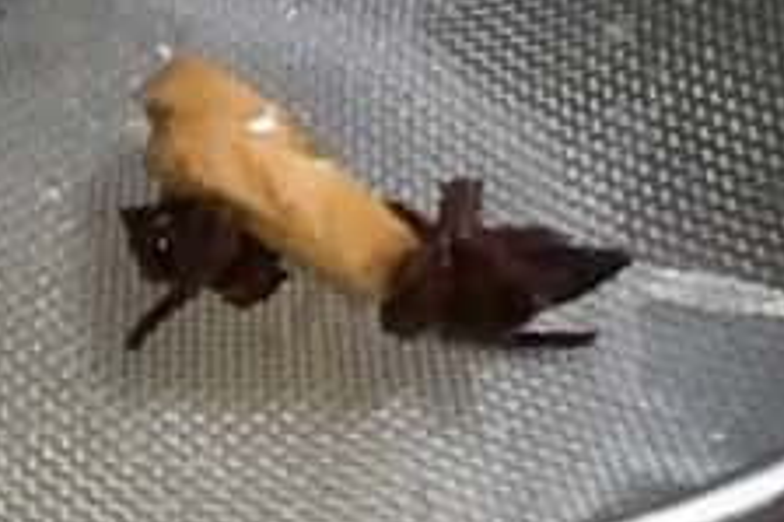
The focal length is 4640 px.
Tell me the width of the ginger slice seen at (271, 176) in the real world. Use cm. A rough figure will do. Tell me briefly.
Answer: 1 cm wide.
